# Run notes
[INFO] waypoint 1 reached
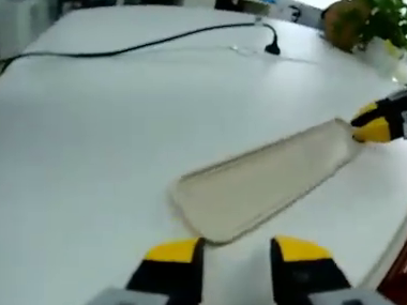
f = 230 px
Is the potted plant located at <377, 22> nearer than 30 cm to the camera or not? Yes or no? no
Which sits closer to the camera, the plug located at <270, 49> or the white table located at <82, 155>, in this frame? Checking the plug located at <270, 49> against the white table located at <82, 155>, the one with less depth is the white table.
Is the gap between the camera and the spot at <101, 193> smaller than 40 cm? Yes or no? yes
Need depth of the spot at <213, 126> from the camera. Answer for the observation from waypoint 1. The camera sees the spot at <213, 126> at a depth of 21.3 cm.
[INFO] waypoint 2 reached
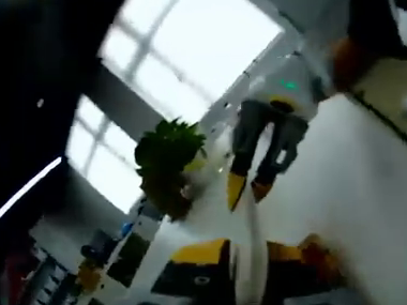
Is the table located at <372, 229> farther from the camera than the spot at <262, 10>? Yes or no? no
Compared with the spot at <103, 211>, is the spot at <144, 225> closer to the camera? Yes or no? yes
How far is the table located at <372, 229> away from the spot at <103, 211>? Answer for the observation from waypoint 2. The 3D distance between the table located at <372, 229> and the spot at <103, 211> comes to 465.3 cm.
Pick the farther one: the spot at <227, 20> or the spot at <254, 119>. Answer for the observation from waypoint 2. Given the spot at <227, 20> and the spot at <254, 119>, the farther one from the lens is the spot at <227, 20>.
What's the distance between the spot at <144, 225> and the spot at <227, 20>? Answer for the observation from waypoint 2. The vector from the spot at <144, 225> to the spot at <227, 20> has a length of 294.9 cm.
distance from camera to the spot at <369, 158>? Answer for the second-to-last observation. The z-distance from the camera to the spot at <369, 158> is 21.1 cm.
